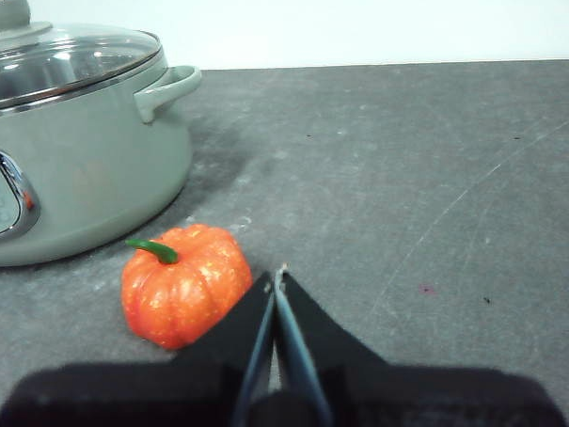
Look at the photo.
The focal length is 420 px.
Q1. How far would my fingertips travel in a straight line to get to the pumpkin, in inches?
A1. 4.9in.

